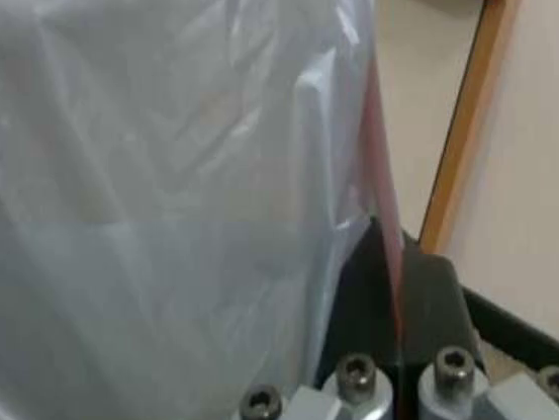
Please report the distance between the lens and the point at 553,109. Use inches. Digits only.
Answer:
24.9
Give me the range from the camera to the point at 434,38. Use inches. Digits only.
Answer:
13.3
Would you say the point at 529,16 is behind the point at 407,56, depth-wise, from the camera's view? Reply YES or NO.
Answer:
YES.
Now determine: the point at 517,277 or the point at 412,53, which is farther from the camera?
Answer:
point at 517,277
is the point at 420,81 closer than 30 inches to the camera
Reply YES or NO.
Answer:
YES.
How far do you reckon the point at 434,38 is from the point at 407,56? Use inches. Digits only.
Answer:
0.9
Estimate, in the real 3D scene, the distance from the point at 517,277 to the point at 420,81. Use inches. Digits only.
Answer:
19.5
